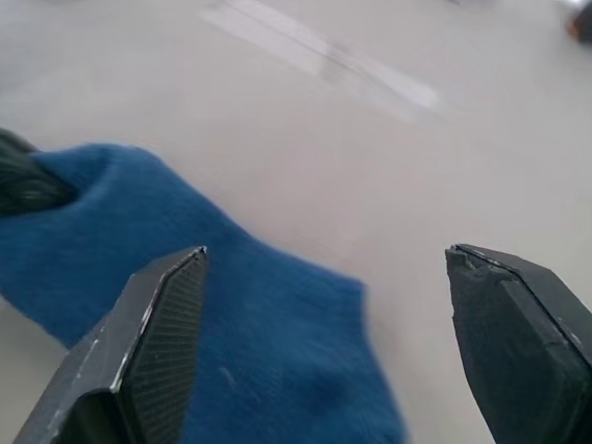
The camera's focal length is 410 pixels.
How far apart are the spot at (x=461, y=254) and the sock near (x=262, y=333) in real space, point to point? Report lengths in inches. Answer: 3.1
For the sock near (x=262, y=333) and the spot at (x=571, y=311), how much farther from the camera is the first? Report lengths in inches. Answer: 3.1
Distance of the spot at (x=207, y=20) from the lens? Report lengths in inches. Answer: 11.2
